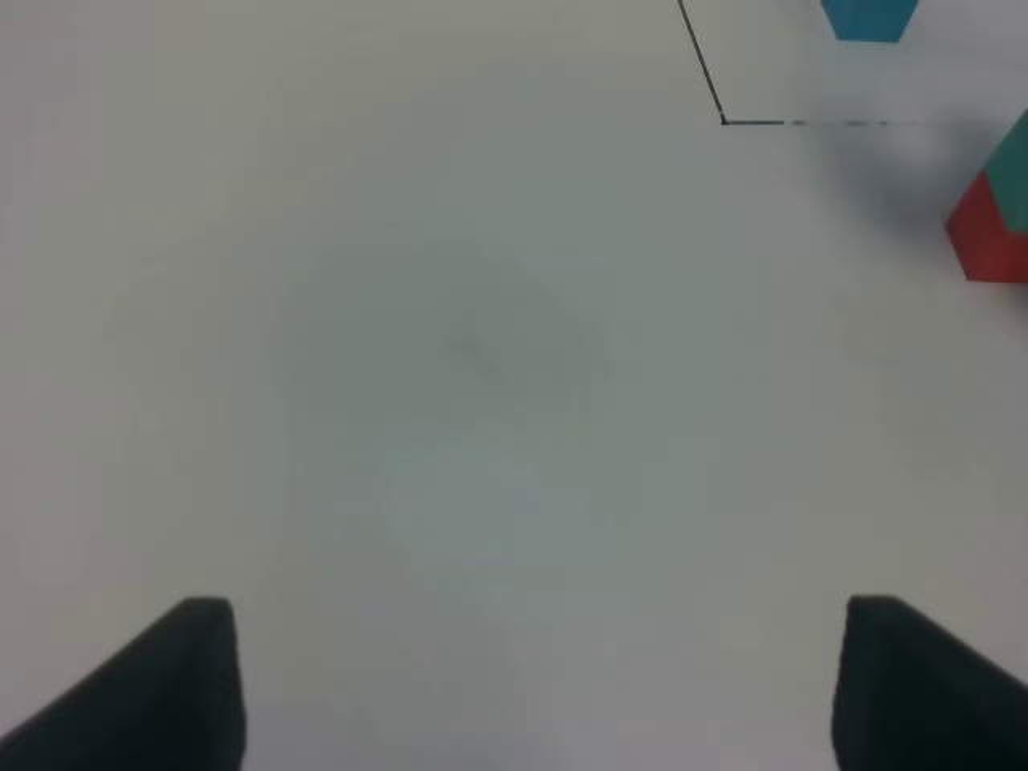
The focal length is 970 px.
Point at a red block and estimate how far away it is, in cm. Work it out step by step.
Position in the image: (993, 252)
Edge pixels: (959, 202), (1014, 281)
Apparent size = √((1014 - 959)² + (281 - 202)²) = 96 px
True size ≈ 4.8 cm
Depth = focal length × true size / apparent size = 970 × 4.8 / 96 = 48.5 cm
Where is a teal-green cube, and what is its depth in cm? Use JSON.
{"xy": [1007, 164], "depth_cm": 46.3}
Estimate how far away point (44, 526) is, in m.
0.37
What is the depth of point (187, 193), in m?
0.48
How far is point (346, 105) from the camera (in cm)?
52.3
